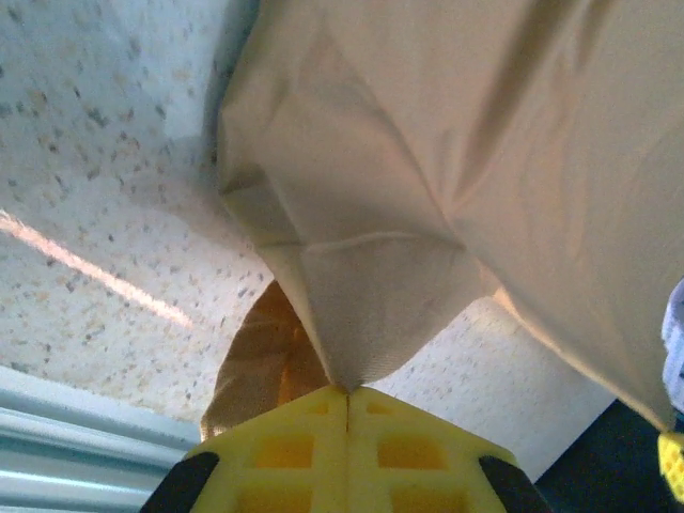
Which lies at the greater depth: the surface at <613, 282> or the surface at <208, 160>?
The surface at <613, 282>
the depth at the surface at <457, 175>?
Roughly 0.208 m
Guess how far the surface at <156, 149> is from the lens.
Roughly 0.133 m
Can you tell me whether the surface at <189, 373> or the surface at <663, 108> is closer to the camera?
The surface at <189, 373>
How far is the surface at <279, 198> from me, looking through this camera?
Roughly 0.157 m
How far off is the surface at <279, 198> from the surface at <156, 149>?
Roughly 0.045 m
